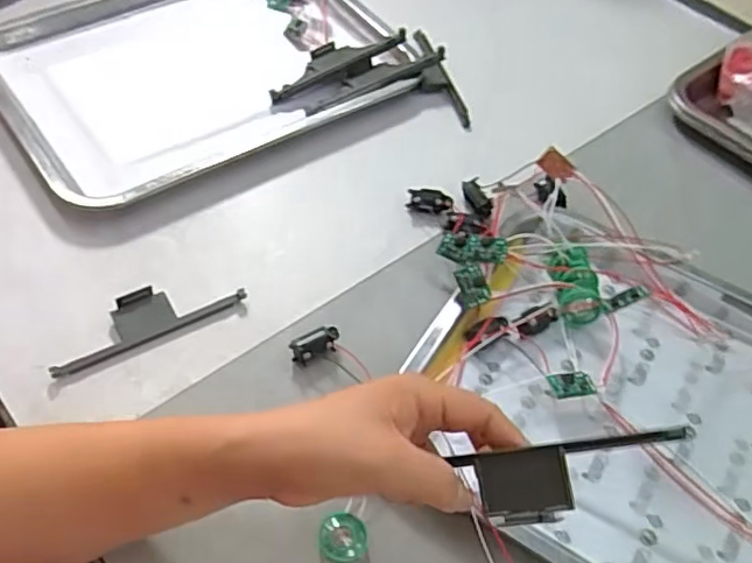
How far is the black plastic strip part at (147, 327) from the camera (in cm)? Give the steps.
Edge pixels: (48, 370), (244, 290)
Real size ≈ 14.6 cm
Apparent size = √((244 − 48)² + (370 − 290)²) = 212 px
Focal length ≈ 660 px
Distance from the camera = focal length × real size / apparent size = 660 × 14.6 / 212 = 45.5 cm
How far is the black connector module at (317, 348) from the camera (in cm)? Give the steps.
Edge pixels: (291, 356), (339, 335)
Real size ≈ 3.6 cm
Apparent size = √((339 − 291)² + (356 − 335)²) = 52 px
Distance from the camera = focal length × real size / apparent size = 660 × 3.6 / 52 = 45.7 cm
